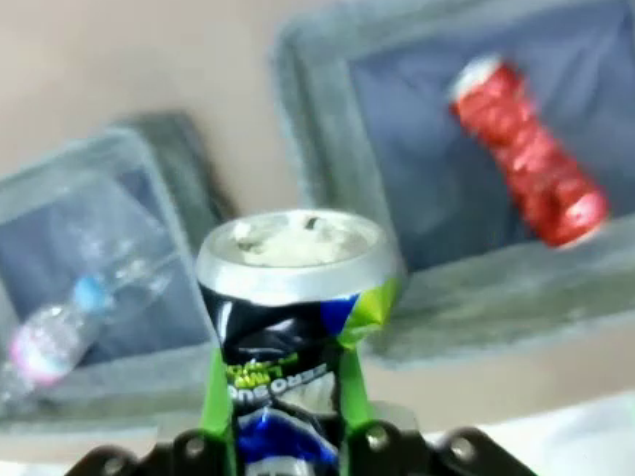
Measured from the camera, is the crushed dark-blue can located at (293,319) farther than the surface at (514,125)? Return JSON.
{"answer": false}

What distance is the surface at (453,418) from the camera at? Measure in cm. Return JSON.
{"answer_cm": 41.3}

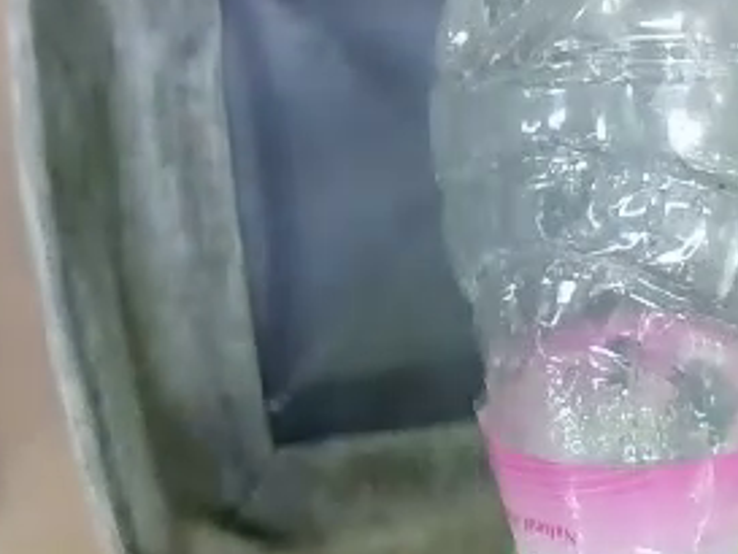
Measured from the camera, is the bottle located at (647,174) farther than the surface at (228,41)? Return JSON.
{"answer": false}

What distance is the surface at (123,531) from the camera at? Measure in cm. Return JSON.
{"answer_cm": 24.8}

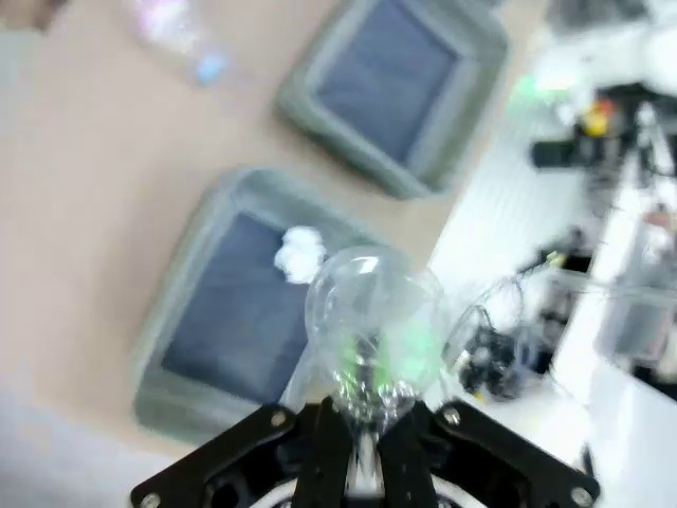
Measured from the camera, is the cup located at (370,312) farther than the white paper ball located at (299,254)? Return JSON.
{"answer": false}

What distance is the surface at (518,357) from the camera at? Measure in cm. Return JSON.
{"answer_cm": 84.3}

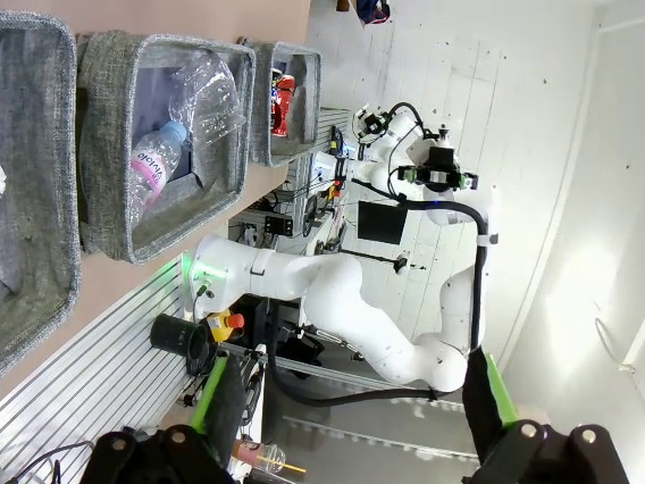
Measured from the camera, is the surface at (77,336) farther than the surface at (308,36)? Return JSON.
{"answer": false}

What distance is the surface at (420,22) from the camera at? Measure in cm. Return JSON.
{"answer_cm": 321.3}

